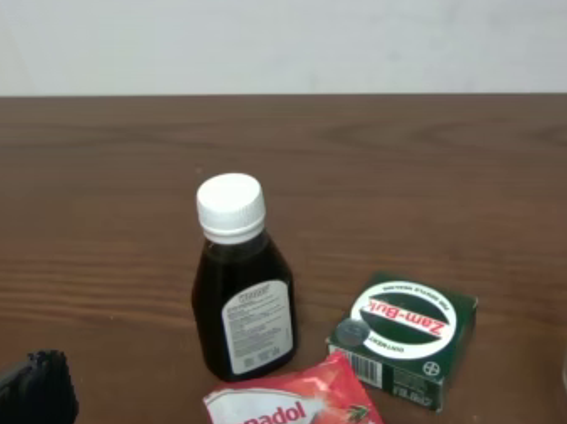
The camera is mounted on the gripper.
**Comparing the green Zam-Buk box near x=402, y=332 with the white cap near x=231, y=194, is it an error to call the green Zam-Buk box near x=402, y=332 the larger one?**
no

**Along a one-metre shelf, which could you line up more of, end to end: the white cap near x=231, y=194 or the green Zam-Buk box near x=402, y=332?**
the white cap

